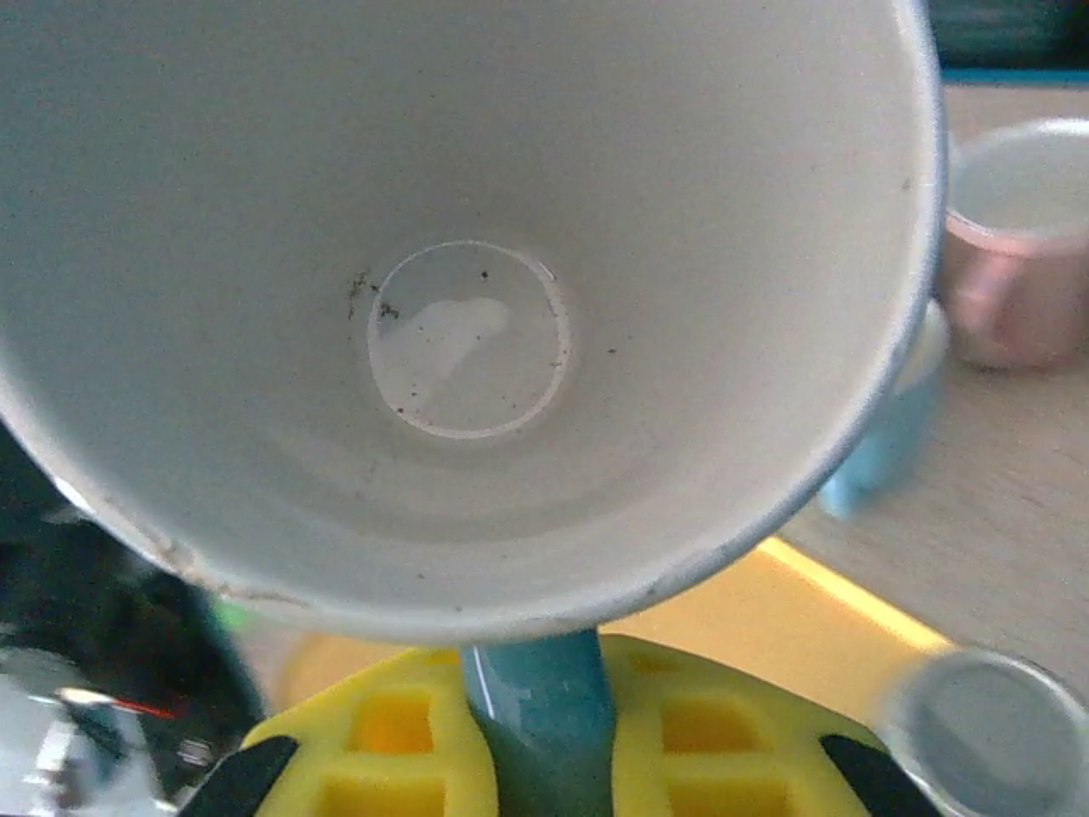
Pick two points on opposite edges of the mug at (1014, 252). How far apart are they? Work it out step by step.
Real size ≈ 12.2 cm
Edge pixels: (1014, 126), (1014, 366)
Size in the image = 366 − 126 = 240 px
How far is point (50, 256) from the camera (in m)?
0.064
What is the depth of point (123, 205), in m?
0.074
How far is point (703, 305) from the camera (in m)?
0.095
